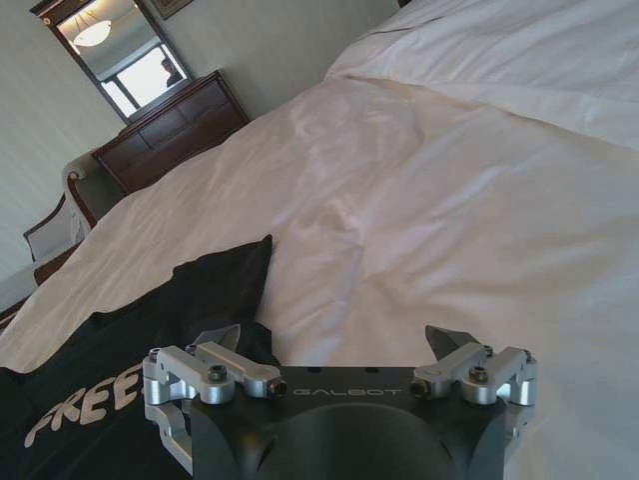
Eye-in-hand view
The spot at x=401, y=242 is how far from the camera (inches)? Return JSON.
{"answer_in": 15}
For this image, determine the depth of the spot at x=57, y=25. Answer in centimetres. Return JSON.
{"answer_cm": 296}
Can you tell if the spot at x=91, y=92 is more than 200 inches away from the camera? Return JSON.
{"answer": false}
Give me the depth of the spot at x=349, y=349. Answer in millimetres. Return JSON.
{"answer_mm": 325}
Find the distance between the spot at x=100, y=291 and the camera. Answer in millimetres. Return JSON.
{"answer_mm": 777}
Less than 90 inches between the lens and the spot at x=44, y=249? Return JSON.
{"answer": false}
